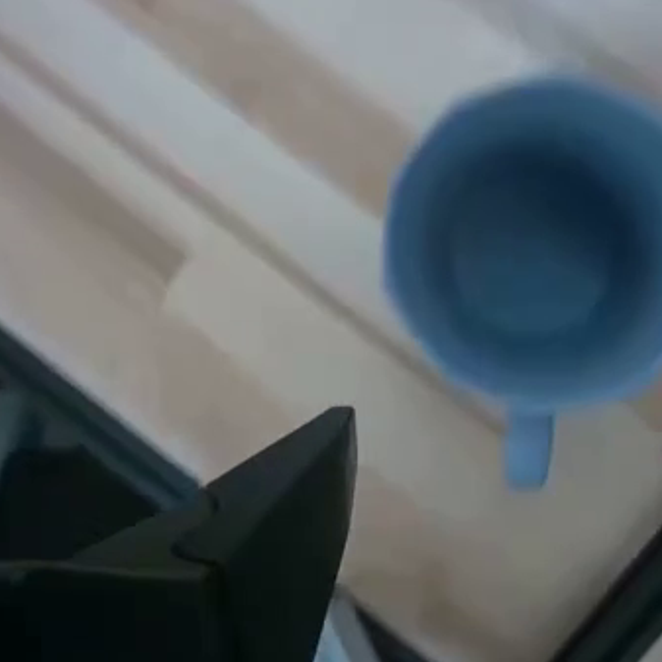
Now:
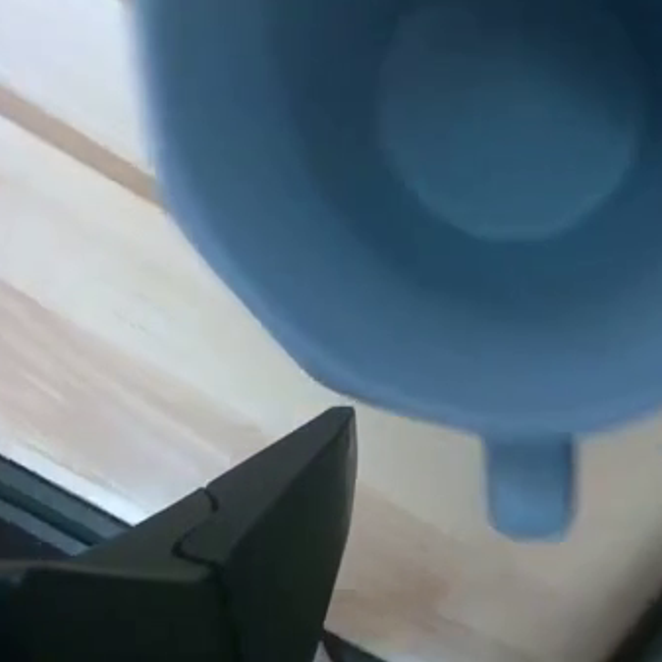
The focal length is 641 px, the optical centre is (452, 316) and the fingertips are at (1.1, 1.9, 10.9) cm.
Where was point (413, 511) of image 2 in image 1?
[427, 507]
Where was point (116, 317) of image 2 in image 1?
[258, 356]
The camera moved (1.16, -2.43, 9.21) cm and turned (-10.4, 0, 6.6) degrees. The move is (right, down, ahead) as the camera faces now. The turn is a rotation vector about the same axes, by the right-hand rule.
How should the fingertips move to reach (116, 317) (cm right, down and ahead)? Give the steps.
Same point in image 1: (258, 356)
Lens distortion: small
Without the rotation = (258, 356) rotated by (10.4, 0, -6.6) degrees = (257, 262)
Disparity in x = 257 - 116 = 141 px
Pixels from centre = 257 - 452 = -195 px
Depth = (focal length * move right - pixels from centre * move ahead) / disparity = (641 * 1.16 - (-195) * 9.21) / 141 = (743.56 - (-1795.95)) / 141 = 2539.51 / 141 = 18.0 cm
Right of the camera = (x - centre x) * depth / focal length = (116 - 452) * 18.0 / 641 = -9.4 cm
Down from the camera = (y - centre y) * depth / focal length = (317 - 316) * 18.0 / 641 = 0.0 cm
From the fingertips = (right, down, depth) - fingertips = (-9.4, 0.0, 18.0) - (1.1, 1.9, 10.9) = (-10.5, -1.9, 7.1) cm
Between the fingers? no
